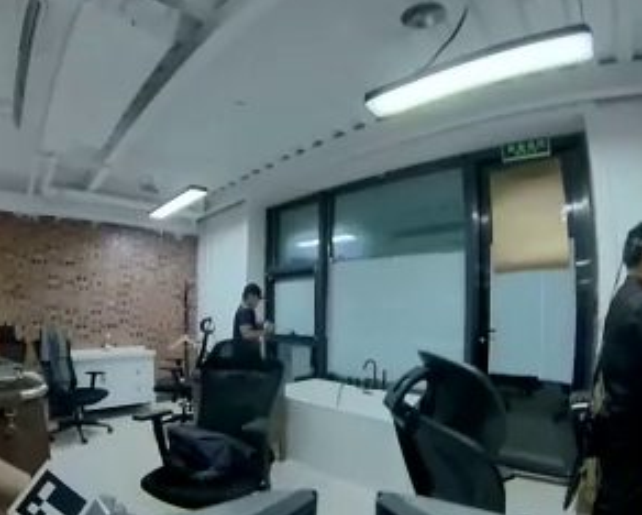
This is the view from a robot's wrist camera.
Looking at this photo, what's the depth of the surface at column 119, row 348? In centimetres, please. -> around 376.6 centimetres
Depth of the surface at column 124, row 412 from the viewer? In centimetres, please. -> around 343.1 centimetres
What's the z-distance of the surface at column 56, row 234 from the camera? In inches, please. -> around 139.3 inches
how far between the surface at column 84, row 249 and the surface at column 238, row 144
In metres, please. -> around 2.377 metres
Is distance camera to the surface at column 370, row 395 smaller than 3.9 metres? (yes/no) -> yes
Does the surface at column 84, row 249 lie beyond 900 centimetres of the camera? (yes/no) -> no
